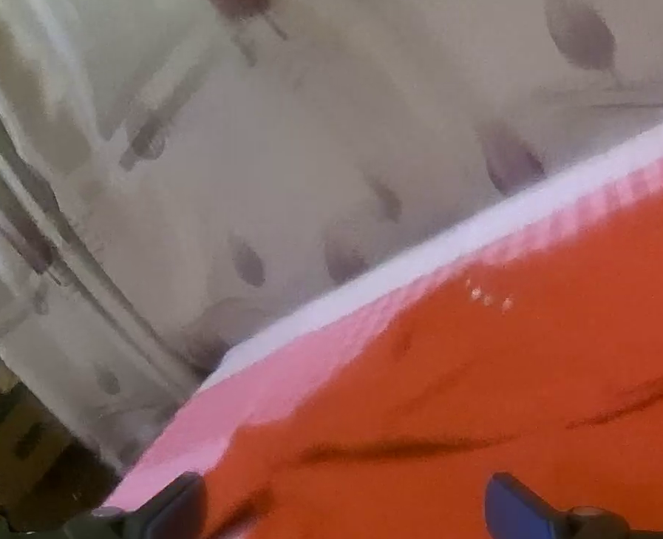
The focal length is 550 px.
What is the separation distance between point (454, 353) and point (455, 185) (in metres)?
0.26

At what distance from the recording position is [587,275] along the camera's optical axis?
0.32 m

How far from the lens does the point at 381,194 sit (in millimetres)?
598

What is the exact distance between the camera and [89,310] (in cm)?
83.9

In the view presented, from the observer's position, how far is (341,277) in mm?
697

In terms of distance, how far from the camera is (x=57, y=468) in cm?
101.9

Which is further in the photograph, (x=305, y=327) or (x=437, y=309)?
(x=305, y=327)

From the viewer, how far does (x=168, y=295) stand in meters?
0.80

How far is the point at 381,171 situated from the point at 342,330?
0.17m

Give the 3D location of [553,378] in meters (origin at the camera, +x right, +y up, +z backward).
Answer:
(0.109, -0.052, -0.253)

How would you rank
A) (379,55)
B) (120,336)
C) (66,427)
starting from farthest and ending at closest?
(66,427), (120,336), (379,55)

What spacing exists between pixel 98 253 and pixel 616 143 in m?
0.69

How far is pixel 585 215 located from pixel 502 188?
153 millimetres

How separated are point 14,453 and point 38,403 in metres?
0.12

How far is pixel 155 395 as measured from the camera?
1.04 m

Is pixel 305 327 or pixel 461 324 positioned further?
pixel 305 327

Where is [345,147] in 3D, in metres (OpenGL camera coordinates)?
(0.014, 0.132, -0.589)

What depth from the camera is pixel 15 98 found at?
2.256ft

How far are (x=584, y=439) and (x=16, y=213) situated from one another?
2.877 feet

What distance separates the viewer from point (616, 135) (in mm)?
463

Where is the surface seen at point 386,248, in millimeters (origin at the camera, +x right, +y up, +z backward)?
(63, 25, -642)

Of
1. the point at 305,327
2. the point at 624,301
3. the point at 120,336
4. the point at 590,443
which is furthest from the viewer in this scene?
the point at 120,336

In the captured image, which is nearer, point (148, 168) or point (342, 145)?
point (342, 145)
